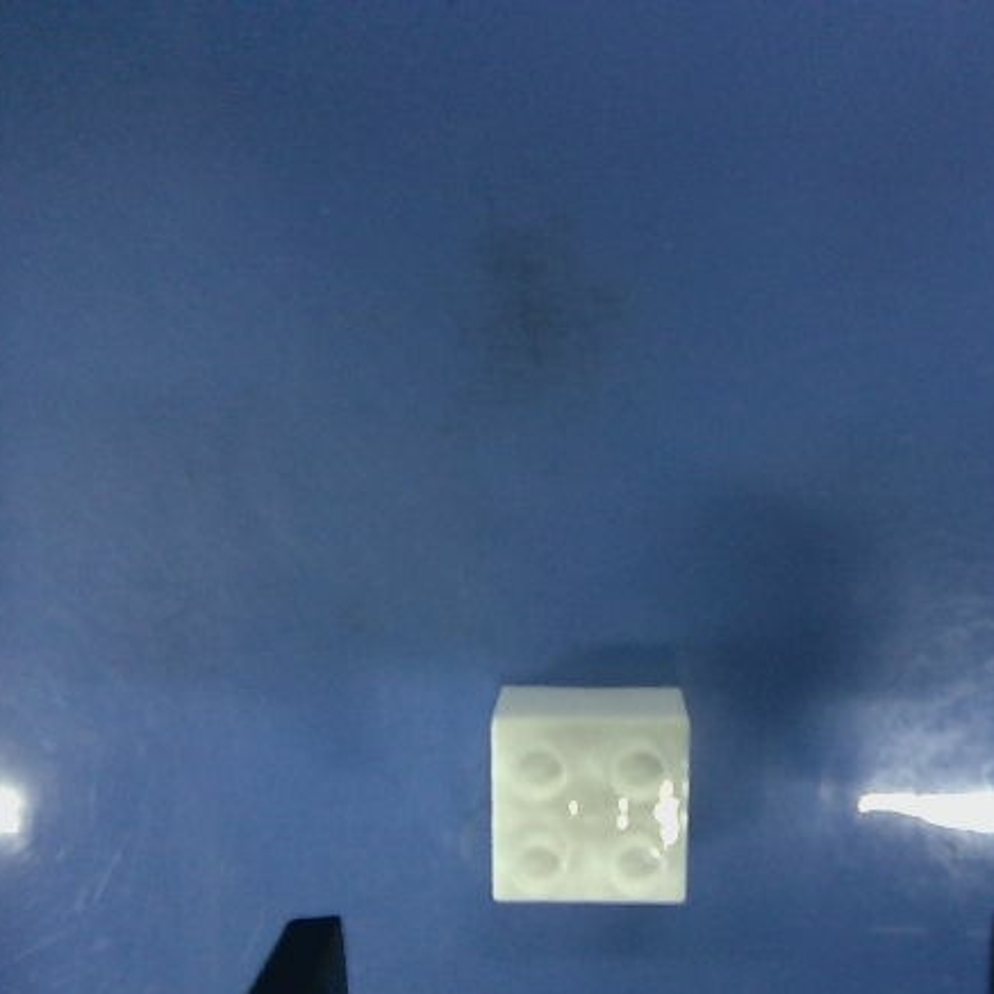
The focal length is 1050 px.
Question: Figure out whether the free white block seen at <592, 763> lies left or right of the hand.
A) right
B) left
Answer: B

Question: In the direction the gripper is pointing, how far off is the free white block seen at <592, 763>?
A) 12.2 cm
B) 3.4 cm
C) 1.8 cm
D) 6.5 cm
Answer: C

